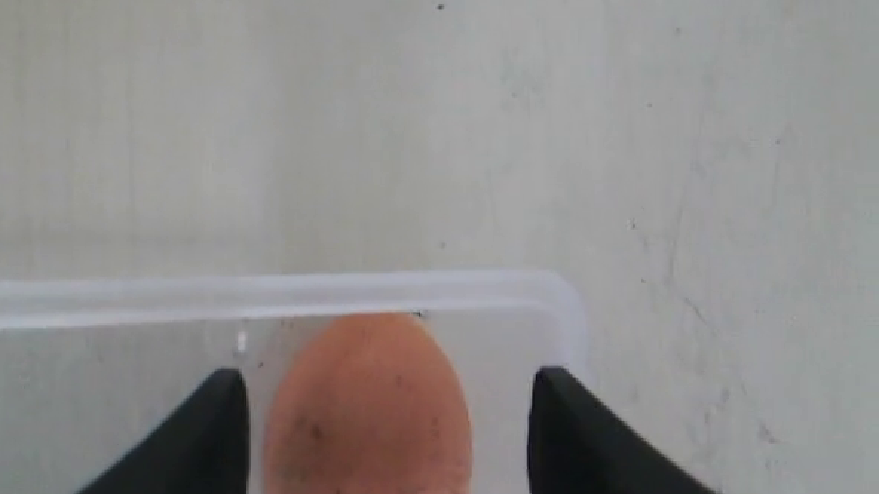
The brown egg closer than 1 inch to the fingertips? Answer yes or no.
yes
